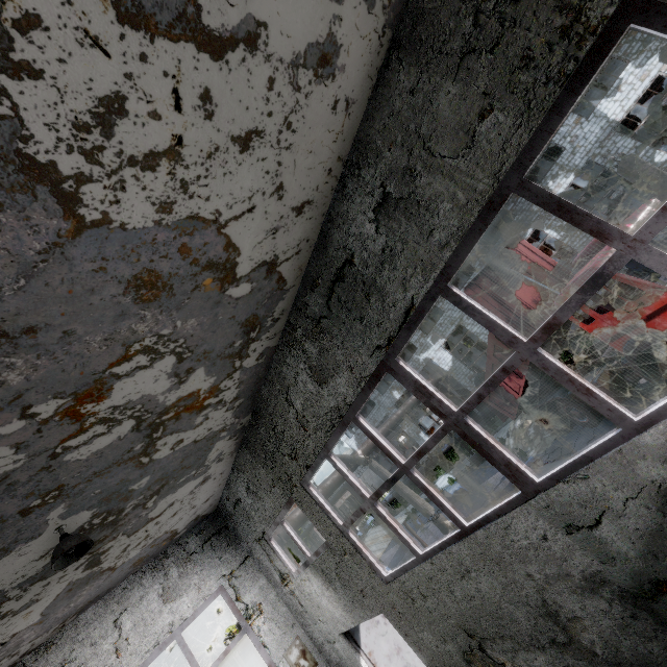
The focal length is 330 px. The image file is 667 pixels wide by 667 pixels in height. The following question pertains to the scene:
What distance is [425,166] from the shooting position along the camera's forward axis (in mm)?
3670

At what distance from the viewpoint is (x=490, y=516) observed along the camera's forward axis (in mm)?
4543

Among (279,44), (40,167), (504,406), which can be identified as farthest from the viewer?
(504,406)

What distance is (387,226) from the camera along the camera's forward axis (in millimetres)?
4168

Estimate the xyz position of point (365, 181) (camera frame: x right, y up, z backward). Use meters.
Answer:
(0.40, 1.90, -4.17)

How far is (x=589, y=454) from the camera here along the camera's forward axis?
355cm

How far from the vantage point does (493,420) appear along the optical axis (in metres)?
25.1

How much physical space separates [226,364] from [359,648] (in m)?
8.02

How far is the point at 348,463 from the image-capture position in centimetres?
1488

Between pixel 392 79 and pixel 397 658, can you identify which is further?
pixel 397 658

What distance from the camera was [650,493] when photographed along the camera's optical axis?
3.28m

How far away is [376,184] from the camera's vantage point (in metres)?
4.09

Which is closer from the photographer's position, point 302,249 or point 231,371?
point 302,249

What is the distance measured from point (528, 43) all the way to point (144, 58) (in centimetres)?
306

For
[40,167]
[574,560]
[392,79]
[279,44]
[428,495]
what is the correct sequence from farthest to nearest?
[428,495]
[574,560]
[392,79]
[279,44]
[40,167]

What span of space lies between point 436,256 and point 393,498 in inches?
1356

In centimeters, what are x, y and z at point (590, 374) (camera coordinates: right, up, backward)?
(767, -123, -995)

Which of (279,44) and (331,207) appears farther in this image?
(331,207)

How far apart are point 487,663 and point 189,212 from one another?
25.6 feet

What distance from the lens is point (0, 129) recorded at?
6.25 ft

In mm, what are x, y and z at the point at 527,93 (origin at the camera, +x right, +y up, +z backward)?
(1721, 2127, -2953)

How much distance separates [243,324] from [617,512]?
5010 mm

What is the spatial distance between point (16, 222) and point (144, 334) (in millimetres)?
1645
